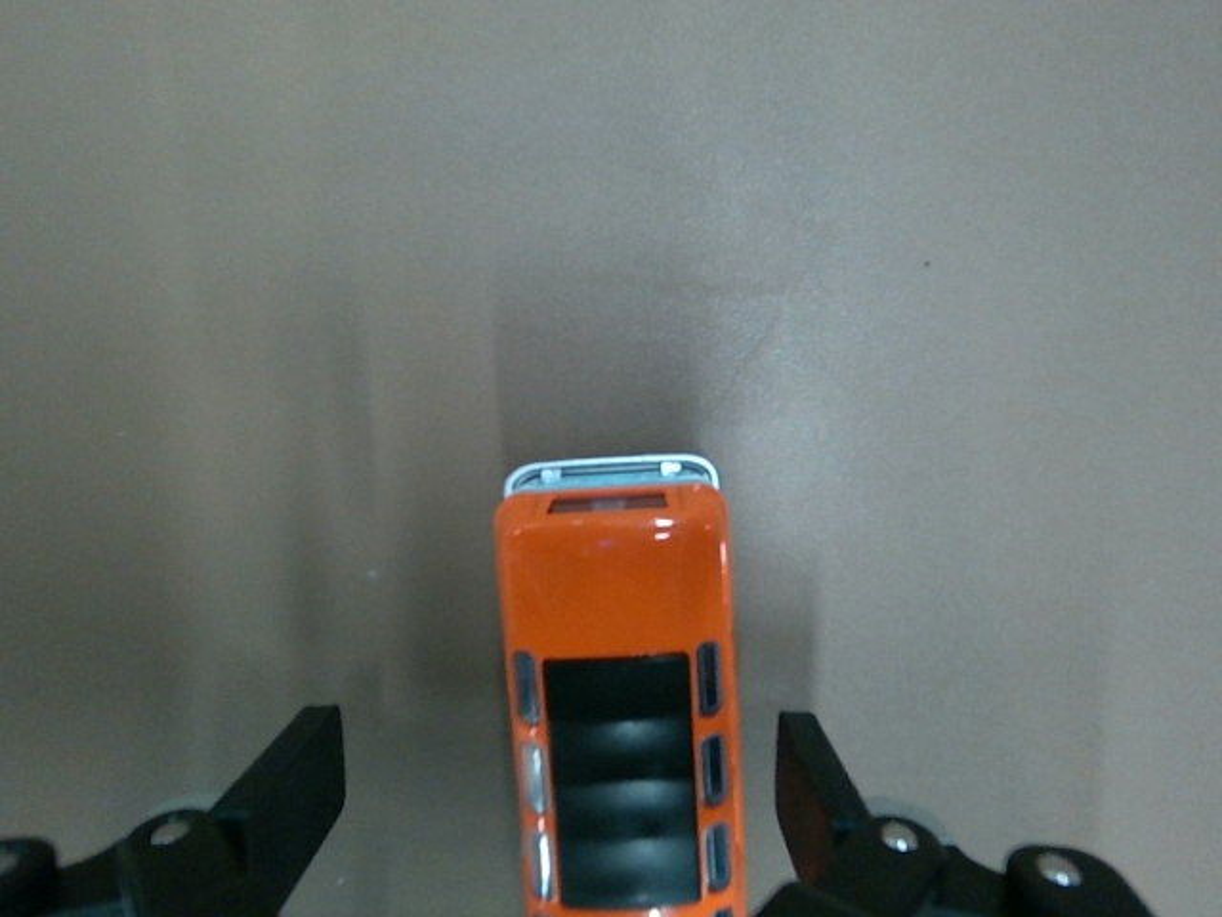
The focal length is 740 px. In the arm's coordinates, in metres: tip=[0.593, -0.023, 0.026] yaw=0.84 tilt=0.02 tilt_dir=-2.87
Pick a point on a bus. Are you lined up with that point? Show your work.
Bus: at (615, 688)
Spot straight below the gripper: (566, 730)
Error right in the picture ≈ 0.011 m
Error up in the picture ≈ 0.016 m
Picture right, in the arm's axes = (cos(yaw), sin(yaw)) = (cos(0.84), sin(0.84)) = (0.667, 0.745)
Picture up, in the arm's axes = (-sin(yaw), cos(yaw)) = (-0.745, 0.667)
Move = error right × picture right + error up × picture up = 0.011 × (0.667, 0.745) + 0.016 × (-0.745, 0.667) = (-0.005, 0.019) m
Goal = tip + move = (0.593, -0.023) + (-0.005, 0.019) = (0.588, -0.004) m
Distance to move = √((-0.005)² + 0.019²) = 0.01965 m
Lined up (within 0.02 m)? 0.01965 < 0.02, so yes
